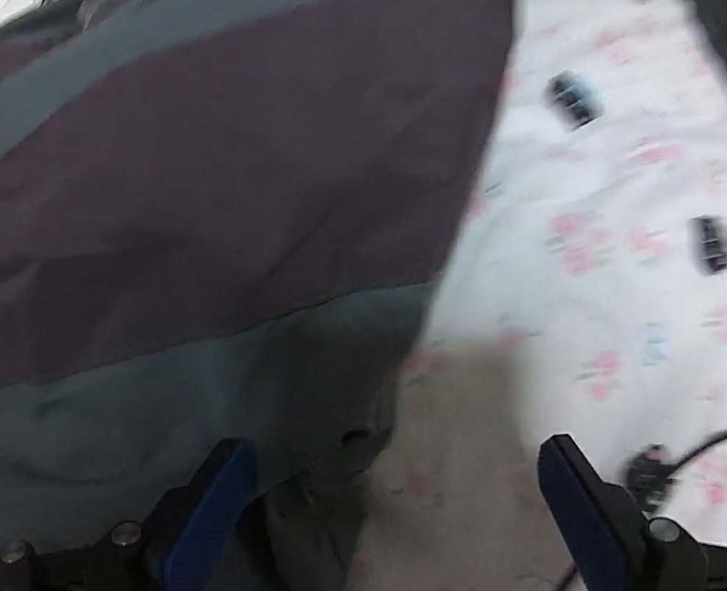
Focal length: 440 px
measured depth of the surface at (572,177): 0.149 m
the surface at (619,16) distance from viewpoint: 0.182 m
estimated depth of the surface at (317,443): 0.122 m
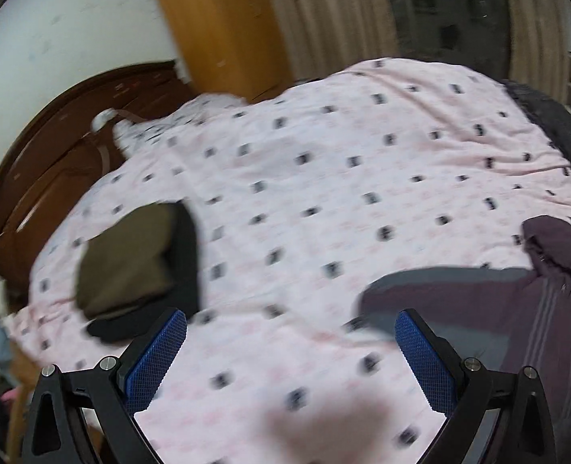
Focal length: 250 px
measured depth of the surface at (430,119): 0.509 m
the surface at (177,386) distance from viewpoint: 0.333 m
estimated depth of the surface at (130,356): 0.066 m
